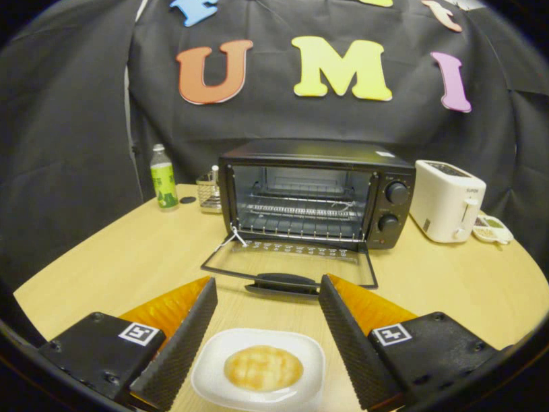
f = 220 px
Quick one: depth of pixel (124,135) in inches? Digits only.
28.5

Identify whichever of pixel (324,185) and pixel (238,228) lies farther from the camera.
pixel (324,185)

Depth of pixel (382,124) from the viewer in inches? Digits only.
24.6

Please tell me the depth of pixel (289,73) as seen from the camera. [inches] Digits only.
24.5

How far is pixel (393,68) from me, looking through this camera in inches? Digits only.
21.7

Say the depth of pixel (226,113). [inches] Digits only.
27.2

